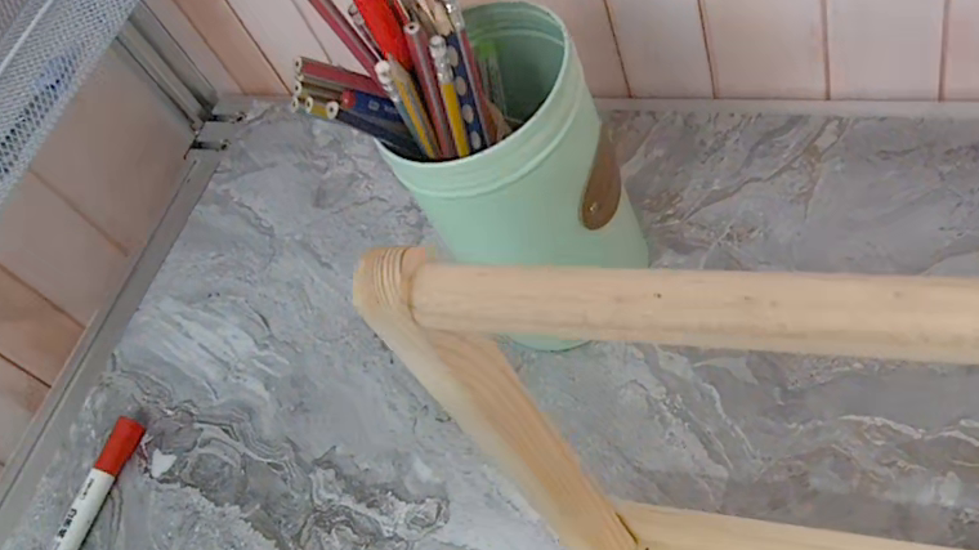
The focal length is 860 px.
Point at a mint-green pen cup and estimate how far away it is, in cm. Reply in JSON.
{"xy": [533, 205], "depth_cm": 42.8}
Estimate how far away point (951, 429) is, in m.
0.44
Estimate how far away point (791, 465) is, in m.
0.46
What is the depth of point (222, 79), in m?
0.77
